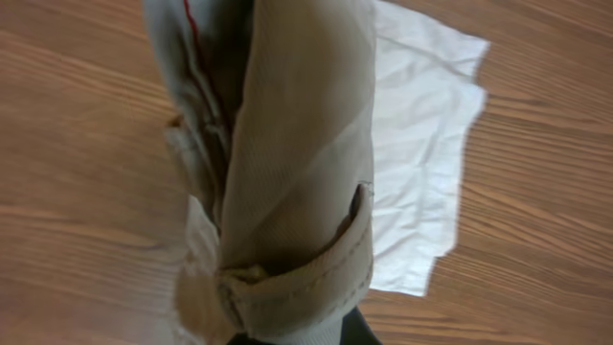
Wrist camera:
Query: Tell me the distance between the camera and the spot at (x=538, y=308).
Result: 392 millimeters.
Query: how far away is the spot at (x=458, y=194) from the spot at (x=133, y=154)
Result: 366 millimeters.
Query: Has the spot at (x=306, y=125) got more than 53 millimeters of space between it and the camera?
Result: Yes.
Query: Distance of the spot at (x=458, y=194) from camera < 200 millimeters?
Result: No.
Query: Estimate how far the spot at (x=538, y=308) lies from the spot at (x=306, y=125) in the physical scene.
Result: 468 millimeters.
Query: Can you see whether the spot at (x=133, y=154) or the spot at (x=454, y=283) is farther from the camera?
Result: The spot at (x=454, y=283).
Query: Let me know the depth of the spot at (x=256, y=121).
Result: 76 millimeters.
